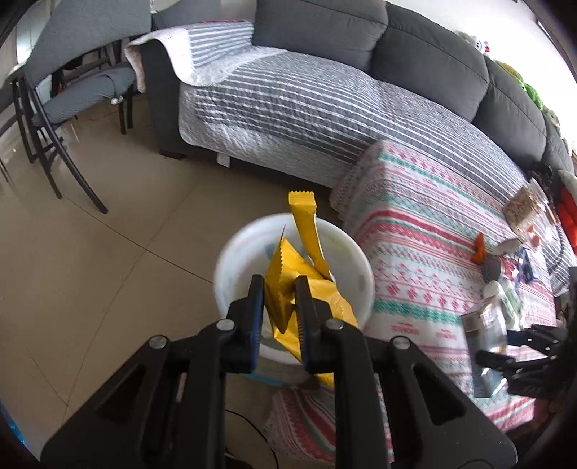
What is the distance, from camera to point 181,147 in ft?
2.376

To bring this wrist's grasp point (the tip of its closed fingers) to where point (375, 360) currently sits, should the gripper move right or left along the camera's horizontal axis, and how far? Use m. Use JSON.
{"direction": "right", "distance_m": 0.034}

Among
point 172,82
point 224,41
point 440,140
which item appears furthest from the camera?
point 224,41

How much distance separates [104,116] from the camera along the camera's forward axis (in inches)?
41.74

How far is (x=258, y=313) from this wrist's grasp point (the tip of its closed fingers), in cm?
4.6

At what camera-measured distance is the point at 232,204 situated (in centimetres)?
69.6

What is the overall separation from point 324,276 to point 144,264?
0.574m

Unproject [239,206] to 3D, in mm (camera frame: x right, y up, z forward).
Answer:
(-127, 66, 696)

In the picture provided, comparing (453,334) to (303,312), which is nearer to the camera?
(303,312)

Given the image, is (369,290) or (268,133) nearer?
(369,290)

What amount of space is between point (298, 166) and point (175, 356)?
0.601m

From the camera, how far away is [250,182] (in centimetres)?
76.4

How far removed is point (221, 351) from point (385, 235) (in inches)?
10.91

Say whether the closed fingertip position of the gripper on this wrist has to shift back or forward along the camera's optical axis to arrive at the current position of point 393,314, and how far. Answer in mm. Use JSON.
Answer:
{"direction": "forward", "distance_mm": 81}

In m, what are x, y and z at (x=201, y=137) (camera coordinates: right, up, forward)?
(-0.244, 0.281, 0.628)

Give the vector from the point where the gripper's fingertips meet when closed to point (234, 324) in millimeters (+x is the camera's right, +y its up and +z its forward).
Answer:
(-17, -2, -55)

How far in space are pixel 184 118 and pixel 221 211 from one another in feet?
1.068

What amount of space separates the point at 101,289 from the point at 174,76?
657 millimetres

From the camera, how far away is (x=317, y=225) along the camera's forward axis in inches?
11.53

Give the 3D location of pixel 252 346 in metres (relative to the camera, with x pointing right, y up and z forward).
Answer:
(-0.009, -0.041, 0.069)

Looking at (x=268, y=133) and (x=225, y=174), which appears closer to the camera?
(x=268, y=133)

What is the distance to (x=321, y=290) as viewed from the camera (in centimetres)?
12.6

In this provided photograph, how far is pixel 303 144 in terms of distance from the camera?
554 millimetres

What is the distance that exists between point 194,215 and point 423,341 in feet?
2.147

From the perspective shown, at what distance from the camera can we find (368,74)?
0.734 m

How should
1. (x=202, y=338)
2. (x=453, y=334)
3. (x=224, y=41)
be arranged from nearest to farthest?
(x=202, y=338) < (x=453, y=334) < (x=224, y=41)

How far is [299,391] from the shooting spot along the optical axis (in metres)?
0.324
